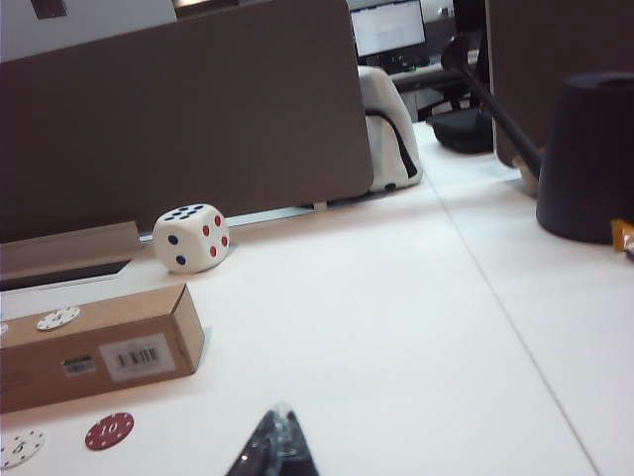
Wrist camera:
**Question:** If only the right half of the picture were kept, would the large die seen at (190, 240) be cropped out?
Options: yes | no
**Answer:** yes

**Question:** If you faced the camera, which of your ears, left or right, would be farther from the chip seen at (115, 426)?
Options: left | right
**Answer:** left

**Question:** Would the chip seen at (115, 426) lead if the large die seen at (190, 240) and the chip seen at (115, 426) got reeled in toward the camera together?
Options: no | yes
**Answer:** yes

